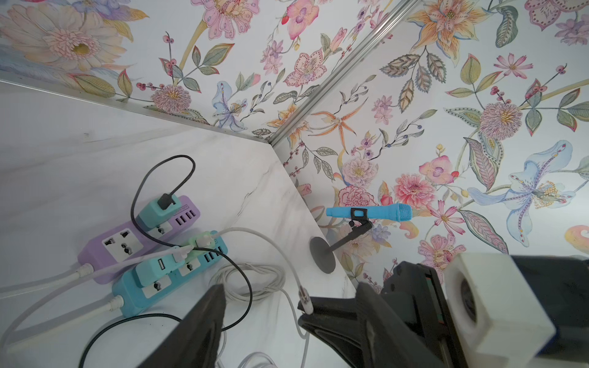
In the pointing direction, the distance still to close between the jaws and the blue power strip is 0.10 m.
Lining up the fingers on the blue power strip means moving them 0.18 m left and 0.14 m down.
